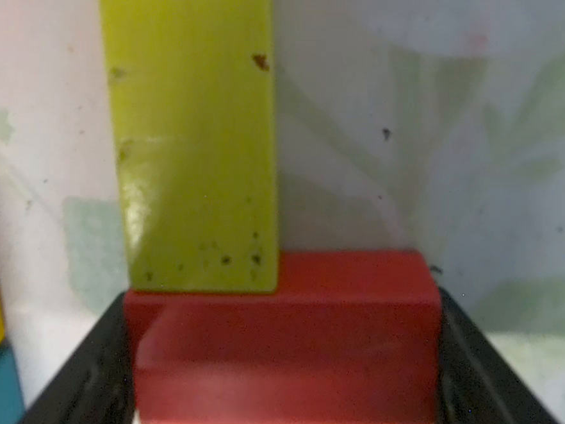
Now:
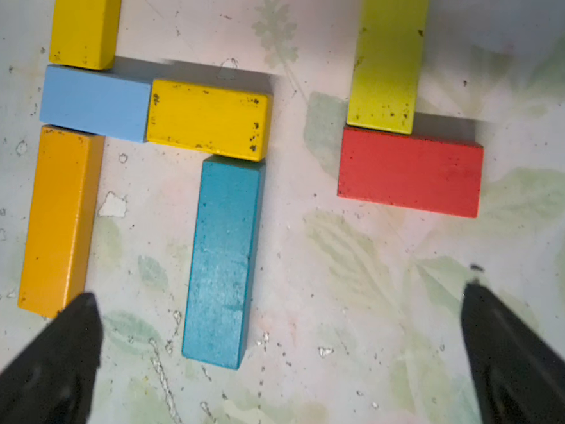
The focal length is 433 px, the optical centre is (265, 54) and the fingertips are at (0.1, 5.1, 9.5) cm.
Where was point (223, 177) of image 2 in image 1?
out of view
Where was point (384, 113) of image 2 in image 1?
[208, 259]
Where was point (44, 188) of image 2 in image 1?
out of view
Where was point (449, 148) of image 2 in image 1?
[362, 309]
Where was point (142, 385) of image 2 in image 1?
out of view
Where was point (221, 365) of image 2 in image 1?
out of view
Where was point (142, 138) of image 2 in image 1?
out of view
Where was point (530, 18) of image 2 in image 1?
out of view
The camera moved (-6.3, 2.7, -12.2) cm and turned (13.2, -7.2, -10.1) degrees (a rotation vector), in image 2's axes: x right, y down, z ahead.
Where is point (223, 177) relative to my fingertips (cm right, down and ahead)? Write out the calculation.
Same point in image 1: out of view, so can't triangulate
Depth ~ 20.8 cm
Right of the camera ~ -2.0 cm
Down from the camera ~ 5.5 cm
Offset = (right, down, depth) - fingertips = (-2.0, 5.5, 20.8) - (0.1, 5.1, 9.5) = (-2.1, 0.4, 11.3) cm
Between the fingers? no
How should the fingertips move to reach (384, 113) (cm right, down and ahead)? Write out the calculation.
Same point in image 1: (208, 259)
Lens distortion: small
Corrected for the turn = (208, 259) rotated by (-13.2, 7.2, 10.1) degrees = (209, 383)
Parallax in y = 383 - 113 = 270 px
Pixels from centre = 383 - 54 = 329 px
Depth = (focal length * move down - pixels from centre * move ahead) / parallax = (433 * 2.7 - 329 * (-12.2)) / 270 = (1169.1 - (-4013.8)) / 270 = 5182.9 / 270 = 19.2 cm
Right of the camera ~ 5.3 cm
Down from the camera ~ 2.4 cm
Offset = (right, down, depth) - fingertips = (5.3, 2.4, 19.2) - (0.1, 5.1, 9.5) = (5.2, -2.7, 9.7) cm
Between the fingers? no
